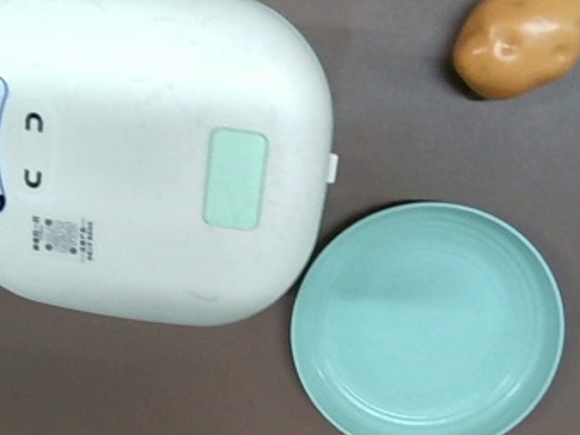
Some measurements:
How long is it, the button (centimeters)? Around 4.4 cm
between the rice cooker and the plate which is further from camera The plate
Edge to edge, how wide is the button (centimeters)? Around 2.5 cm
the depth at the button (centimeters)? Around 29.7 cm
